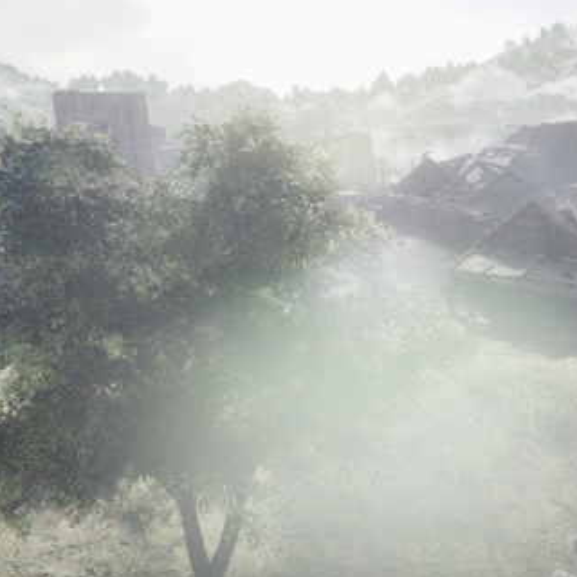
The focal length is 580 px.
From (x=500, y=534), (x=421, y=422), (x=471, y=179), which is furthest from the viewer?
(x=471, y=179)

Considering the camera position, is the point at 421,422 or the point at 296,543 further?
the point at 421,422

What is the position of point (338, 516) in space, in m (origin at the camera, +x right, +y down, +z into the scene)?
(1.41, 5.67, 15.55)

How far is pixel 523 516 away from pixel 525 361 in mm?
10609

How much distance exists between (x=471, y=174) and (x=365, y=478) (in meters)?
53.4

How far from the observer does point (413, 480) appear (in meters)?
16.9

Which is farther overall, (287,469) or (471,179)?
(471,179)

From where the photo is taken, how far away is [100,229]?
376 inches

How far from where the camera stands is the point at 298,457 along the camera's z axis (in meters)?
17.5

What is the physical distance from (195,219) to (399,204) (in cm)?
4668

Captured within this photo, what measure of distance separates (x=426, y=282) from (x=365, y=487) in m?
23.0

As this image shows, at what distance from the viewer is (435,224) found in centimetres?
4747

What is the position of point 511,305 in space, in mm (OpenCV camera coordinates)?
(12805, 905, 31809)

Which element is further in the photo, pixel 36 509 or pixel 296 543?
pixel 36 509

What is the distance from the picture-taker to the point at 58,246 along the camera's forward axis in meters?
9.57

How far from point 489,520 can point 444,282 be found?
24.8 metres

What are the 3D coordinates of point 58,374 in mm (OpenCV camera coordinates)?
(-2685, 957, 7624)

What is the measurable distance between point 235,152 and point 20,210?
362cm

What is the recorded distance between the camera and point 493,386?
836 inches

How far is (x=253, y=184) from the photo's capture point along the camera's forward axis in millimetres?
9795

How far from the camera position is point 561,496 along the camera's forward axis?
1575cm

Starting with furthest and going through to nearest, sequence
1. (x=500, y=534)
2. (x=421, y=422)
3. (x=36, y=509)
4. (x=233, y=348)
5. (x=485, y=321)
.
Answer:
1. (x=485, y=321)
2. (x=421, y=422)
3. (x=36, y=509)
4. (x=500, y=534)
5. (x=233, y=348)

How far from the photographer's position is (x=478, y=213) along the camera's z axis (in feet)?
138
